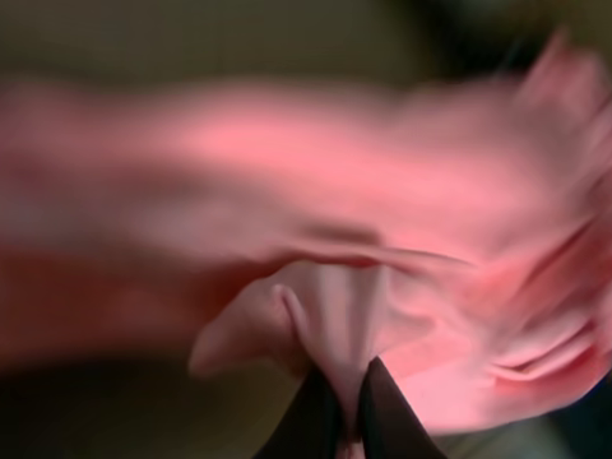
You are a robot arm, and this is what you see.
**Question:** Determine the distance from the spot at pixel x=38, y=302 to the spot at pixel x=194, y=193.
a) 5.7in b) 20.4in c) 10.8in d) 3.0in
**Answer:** d

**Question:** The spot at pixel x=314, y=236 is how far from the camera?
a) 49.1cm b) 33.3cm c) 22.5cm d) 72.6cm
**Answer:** c

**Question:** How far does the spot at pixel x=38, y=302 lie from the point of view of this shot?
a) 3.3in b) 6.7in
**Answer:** b

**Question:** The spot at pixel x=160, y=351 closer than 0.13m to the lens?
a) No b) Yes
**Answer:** a

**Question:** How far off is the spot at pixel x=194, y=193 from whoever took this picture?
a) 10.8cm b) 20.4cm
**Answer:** b

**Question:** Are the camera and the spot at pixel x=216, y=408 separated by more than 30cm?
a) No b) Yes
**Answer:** a

